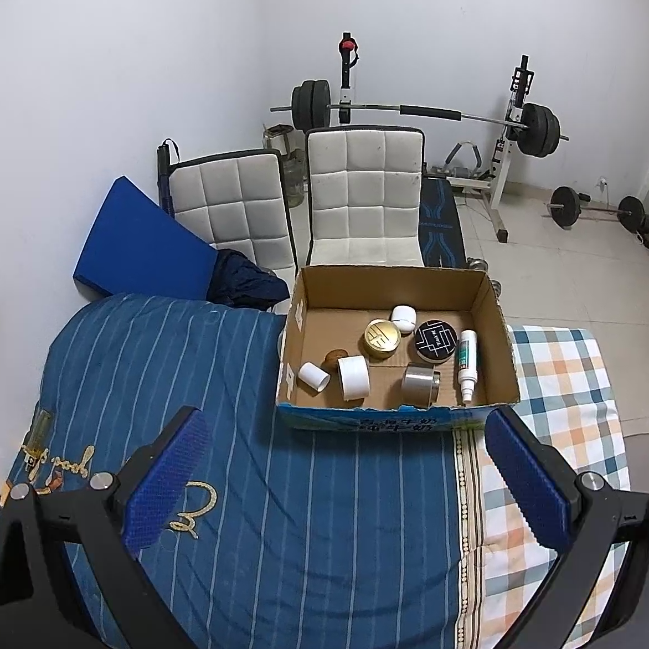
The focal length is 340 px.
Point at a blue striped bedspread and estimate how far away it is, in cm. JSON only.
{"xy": [231, 459], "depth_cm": 46.5}
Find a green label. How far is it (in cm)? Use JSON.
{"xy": [463, 363], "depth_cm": 52.9}
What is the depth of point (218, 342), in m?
0.59
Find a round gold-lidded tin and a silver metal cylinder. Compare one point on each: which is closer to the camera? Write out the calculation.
Round gold-lidded tin: at (382, 339), depth ≈ 56.7 cm
Silver metal cylinder: at (421, 385), depth ≈ 47.4 cm
Comparison: 47.4 < 56.7
Answer: silver metal cylinder
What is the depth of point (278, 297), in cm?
104.5
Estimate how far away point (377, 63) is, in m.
1.60
